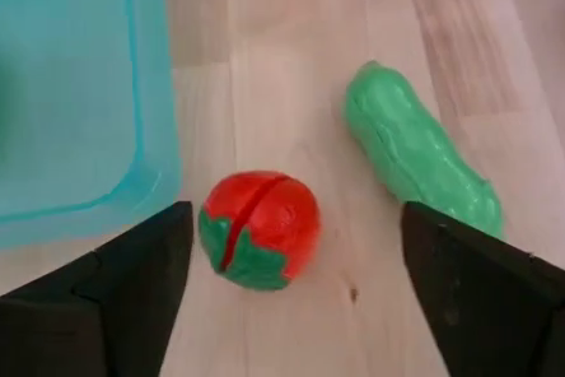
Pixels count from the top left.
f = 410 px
### Hooking the tupperware and towing it leftward across the picture would take it which way, toward the centre or away from the centre?
Away from the centre.

### Would the left arm have the shorter reach to the tupperware, if arms stood at the photo's left and right edges?
Yes.

### Suppose a haze effect is added that grows stronger toward the bottom of the picture; which of the red tomato seen at column 257, row 228 or the tupperware looks hazier?
The red tomato.

### Would it be correct to say the tupperware sits farther from the lens than the red tomato seen at column 257, row 228?
Yes.

### Would it be a mistake to say the tupperware is farther from the camera than the red tomato seen at column 257, row 228?
No.

### With a gradient filter shading the upper part of the frame, which of the tupperware or the red tomato seen at column 257, row 228 receives heavier shading?
The tupperware.

